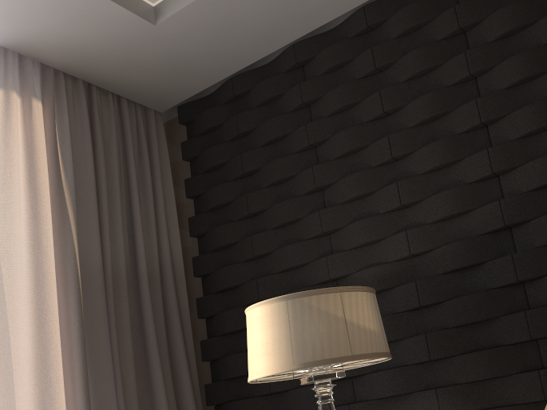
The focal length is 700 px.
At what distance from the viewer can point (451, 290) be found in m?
2.53

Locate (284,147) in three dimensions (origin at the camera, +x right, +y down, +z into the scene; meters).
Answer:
(0.05, -0.26, 3.20)

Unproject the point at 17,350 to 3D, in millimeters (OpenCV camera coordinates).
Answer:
(-911, 524, 2701)

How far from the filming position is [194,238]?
3.61 m

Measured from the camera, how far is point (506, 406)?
2.33m

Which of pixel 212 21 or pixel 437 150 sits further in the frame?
pixel 212 21

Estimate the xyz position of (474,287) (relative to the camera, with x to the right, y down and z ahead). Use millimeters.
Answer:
(725, 300, 2475)

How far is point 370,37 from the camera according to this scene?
9.70 ft

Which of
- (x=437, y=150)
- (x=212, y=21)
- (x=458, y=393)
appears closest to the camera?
(x=458, y=393)

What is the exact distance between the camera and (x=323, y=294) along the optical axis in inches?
83.7

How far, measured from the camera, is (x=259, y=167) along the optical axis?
10.7ft

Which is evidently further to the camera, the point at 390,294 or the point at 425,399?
the point at 390,294

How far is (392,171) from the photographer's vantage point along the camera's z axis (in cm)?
279

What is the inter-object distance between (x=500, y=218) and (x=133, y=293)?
171cm

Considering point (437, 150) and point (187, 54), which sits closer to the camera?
point (437, 150)

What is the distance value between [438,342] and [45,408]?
1.44m

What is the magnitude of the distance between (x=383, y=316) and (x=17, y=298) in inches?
53.7

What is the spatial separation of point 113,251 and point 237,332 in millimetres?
653

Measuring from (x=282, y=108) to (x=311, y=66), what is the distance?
233 millimetres

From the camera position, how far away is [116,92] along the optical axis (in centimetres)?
351

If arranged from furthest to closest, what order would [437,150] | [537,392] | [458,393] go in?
[437,150] > [458,393] > [537,392]

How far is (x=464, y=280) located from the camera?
2506 millimetres

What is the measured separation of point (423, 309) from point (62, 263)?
4.70ft
